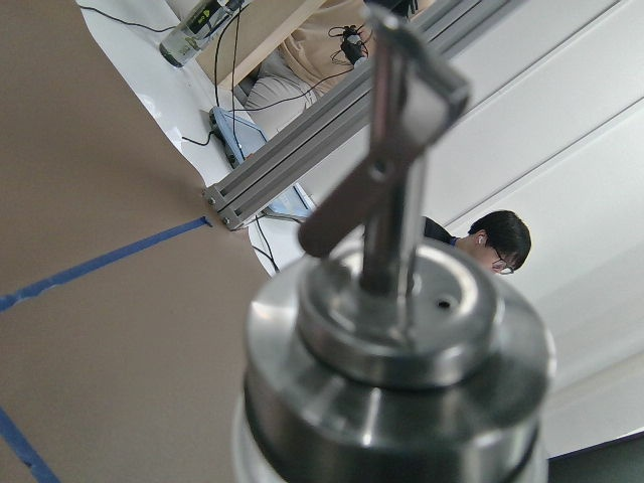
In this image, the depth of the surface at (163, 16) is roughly 124.2cm.
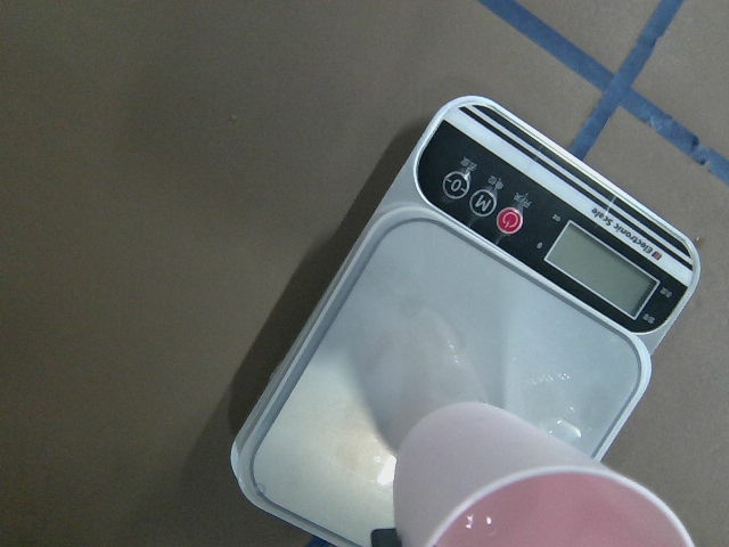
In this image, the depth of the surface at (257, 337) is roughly 25.4cm.
